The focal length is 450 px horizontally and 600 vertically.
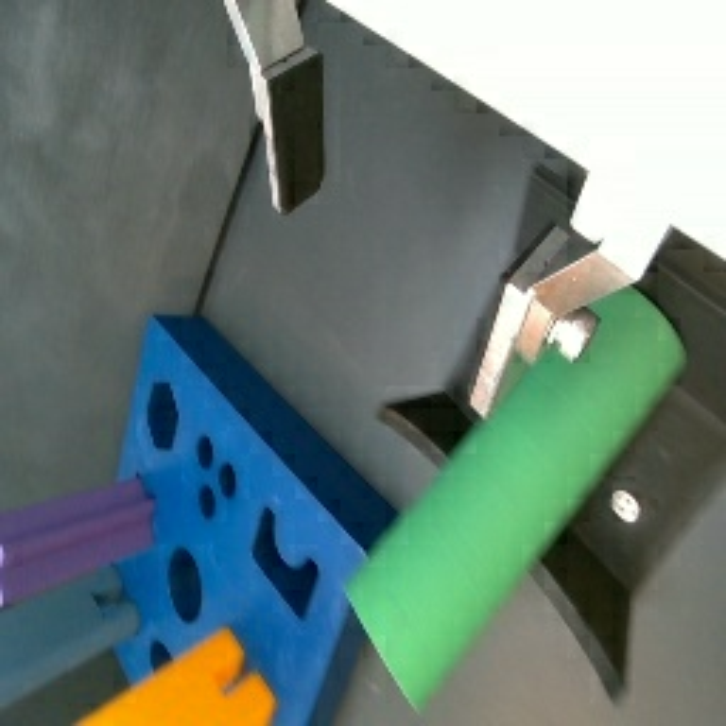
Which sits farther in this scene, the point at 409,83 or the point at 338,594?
the point at 409,83

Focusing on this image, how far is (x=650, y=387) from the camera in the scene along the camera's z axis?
0.177m

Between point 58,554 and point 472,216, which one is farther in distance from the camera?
point 58,554

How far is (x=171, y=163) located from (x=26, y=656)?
0.941ft

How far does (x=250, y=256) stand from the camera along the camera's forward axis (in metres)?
0.354

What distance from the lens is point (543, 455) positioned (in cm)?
16.8

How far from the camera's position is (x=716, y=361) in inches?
6.89

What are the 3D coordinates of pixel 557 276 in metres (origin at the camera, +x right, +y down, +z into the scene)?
(0.047, -0.016, 0.103)

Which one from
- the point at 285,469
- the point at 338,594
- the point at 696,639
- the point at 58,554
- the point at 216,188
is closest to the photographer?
the point at 696,639

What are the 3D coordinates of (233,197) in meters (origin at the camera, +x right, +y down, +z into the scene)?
(-0.099, -0.104, 0.363)

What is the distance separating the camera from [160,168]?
0.340 metres

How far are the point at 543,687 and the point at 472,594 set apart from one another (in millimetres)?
120

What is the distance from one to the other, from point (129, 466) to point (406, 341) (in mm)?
253

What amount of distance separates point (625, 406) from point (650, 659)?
10.5 centimetres

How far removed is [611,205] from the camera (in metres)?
0.090

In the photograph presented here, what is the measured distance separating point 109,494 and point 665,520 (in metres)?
0.357

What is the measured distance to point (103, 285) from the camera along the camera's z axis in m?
0.366

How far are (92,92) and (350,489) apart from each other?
10.96 inches

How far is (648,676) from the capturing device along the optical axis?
0.210 m

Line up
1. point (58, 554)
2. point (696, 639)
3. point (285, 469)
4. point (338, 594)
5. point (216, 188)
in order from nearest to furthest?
point (696, 639) → point (338, 594) → point (285, 469) → point (58, 554) → point (216, 188)

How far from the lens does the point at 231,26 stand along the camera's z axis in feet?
1.024

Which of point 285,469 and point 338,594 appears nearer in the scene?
point 338,594

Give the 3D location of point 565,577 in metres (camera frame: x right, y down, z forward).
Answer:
(0.088, 0.066, 0.183)
